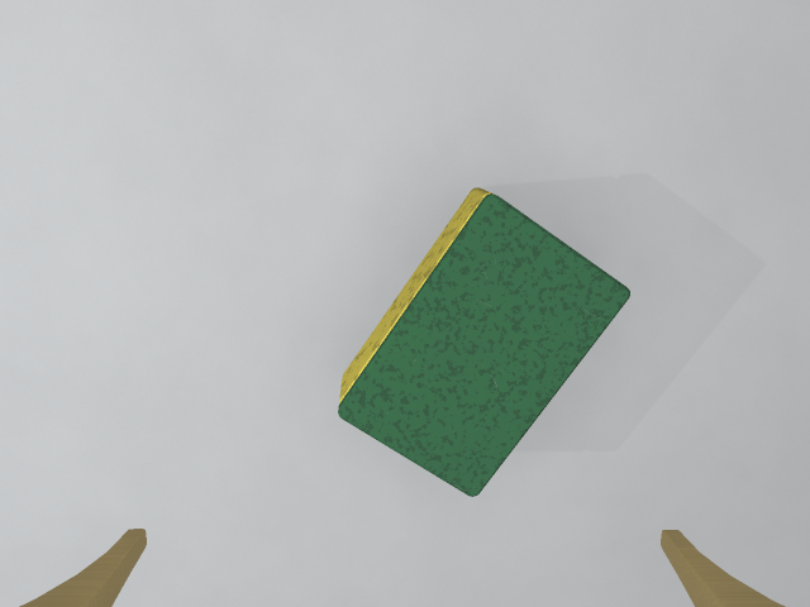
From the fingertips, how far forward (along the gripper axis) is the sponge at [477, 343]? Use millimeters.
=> Still 102 millimeters.
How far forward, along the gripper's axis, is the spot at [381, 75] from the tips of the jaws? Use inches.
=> Still 5 inches.
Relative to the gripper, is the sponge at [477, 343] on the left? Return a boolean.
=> false
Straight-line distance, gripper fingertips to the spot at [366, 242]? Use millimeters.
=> It's 142 millimeters.
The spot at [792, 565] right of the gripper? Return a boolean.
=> true
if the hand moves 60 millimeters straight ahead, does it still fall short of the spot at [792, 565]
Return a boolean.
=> true
